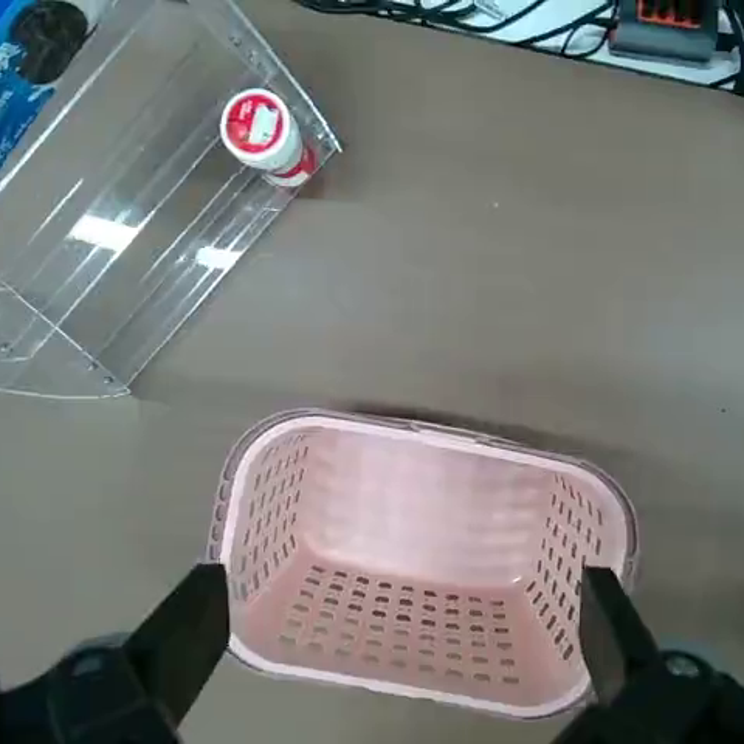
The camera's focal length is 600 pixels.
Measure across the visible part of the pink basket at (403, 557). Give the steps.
Real span ≈ 20.1 cm
Edge pixels: (397, 692), (443, 428)
Apparent span = sqrt((443 - 397)^2 + (692 - 428)^2) = 268 px
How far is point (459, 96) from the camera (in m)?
0.57
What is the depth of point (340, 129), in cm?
56.9
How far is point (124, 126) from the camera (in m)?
0.56
